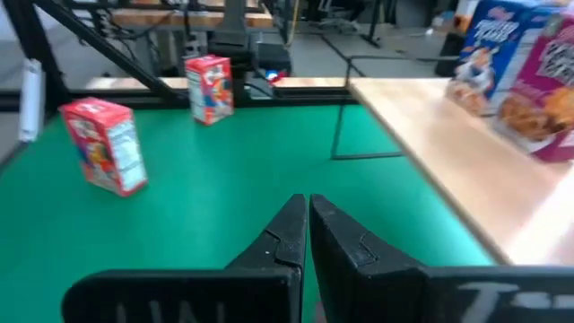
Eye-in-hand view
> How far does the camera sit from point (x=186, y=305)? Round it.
It's 3 centimeters away.
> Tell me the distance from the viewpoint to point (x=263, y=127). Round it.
Depth: 59 centimeters.
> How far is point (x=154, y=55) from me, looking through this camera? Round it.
Approximately 157 centimeters.
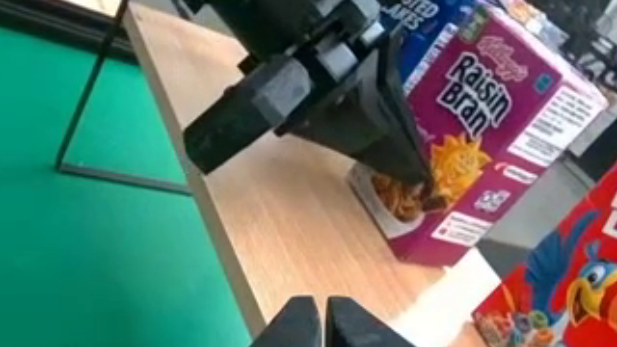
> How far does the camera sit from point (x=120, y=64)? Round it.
It's 67 centimeters away.
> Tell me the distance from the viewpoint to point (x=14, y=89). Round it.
Depth: 53 centimeters.
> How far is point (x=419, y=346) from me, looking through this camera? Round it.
Approximately 28 centimeters.
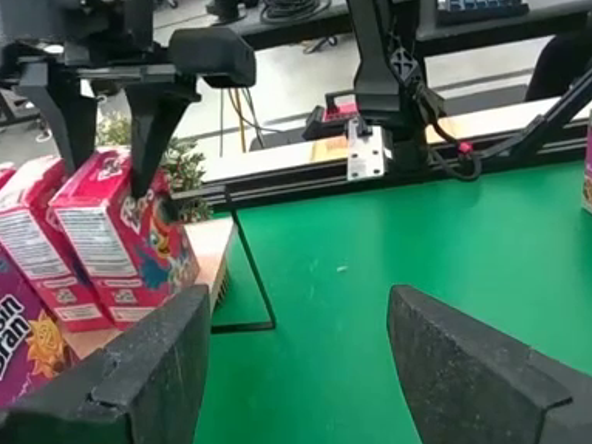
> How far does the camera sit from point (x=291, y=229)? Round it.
It's 67 centimeters away.
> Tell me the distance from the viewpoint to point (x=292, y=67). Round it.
Depth: 353 centimeters.
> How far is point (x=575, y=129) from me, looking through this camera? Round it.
Approximately 66 centimeters.
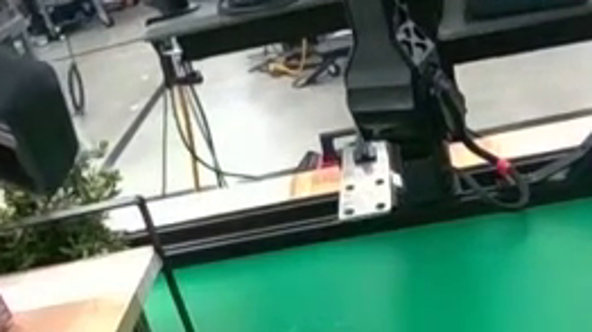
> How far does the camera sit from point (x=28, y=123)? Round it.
It's 24 centimeters away.
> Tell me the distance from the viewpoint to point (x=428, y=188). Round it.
Depth: 68 centimeters.
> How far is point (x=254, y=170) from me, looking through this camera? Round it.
Approximately 300 centimeters.
